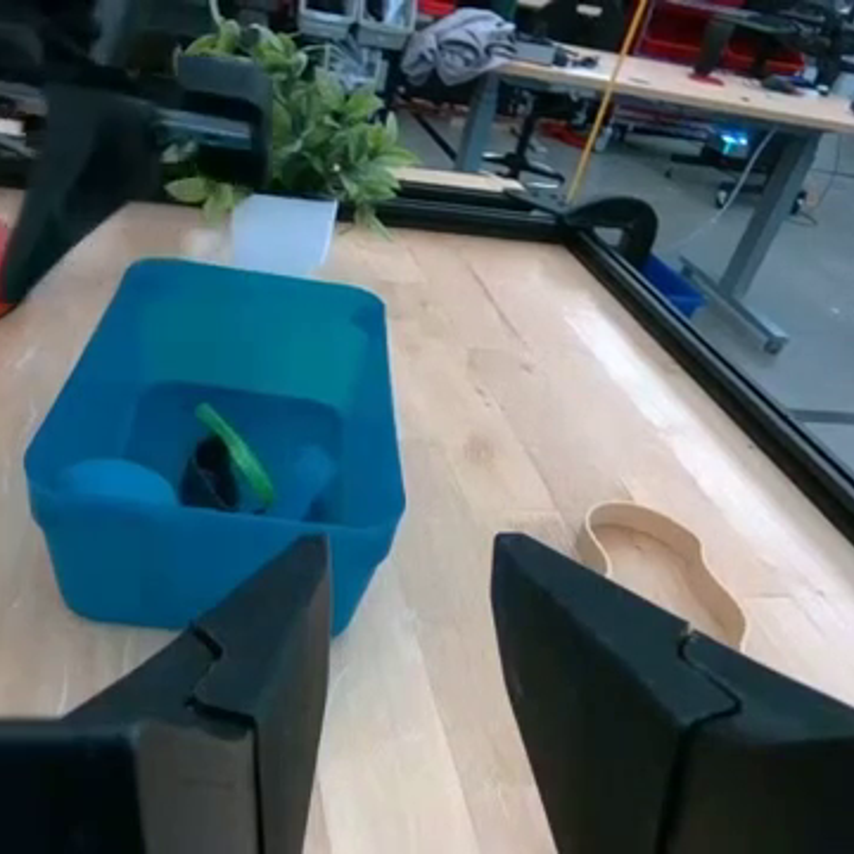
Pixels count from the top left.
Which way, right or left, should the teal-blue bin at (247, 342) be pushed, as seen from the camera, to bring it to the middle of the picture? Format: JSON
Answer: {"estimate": "right"}
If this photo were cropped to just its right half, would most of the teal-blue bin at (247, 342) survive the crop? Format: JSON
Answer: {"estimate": "no"}
